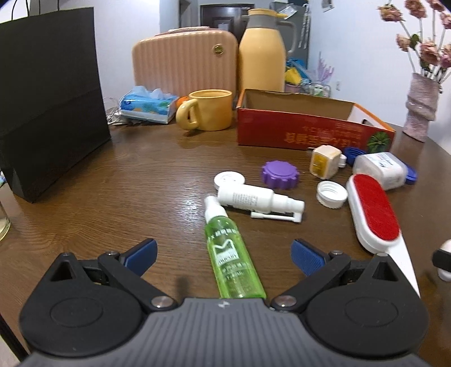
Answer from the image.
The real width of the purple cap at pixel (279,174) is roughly 5.2 cm.
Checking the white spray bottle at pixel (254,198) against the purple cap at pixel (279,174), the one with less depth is the white spray bottle.
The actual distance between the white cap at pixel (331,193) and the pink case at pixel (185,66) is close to 49.3 cm.
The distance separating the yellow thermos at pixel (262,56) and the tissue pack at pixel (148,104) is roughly 32.4 cm.
